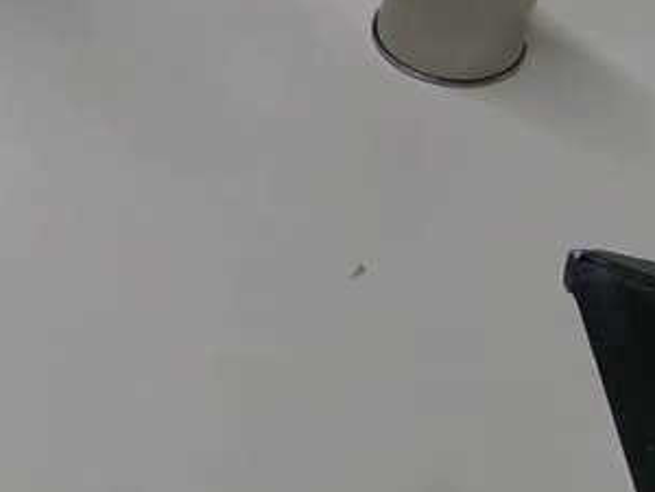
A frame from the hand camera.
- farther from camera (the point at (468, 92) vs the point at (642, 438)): The point at (468, 92).
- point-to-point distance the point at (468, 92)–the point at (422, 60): 0.8 in.
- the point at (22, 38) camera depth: 12.0 in.
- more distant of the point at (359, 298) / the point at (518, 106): The point at (518, 106).
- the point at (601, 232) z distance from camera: 10.9 in.
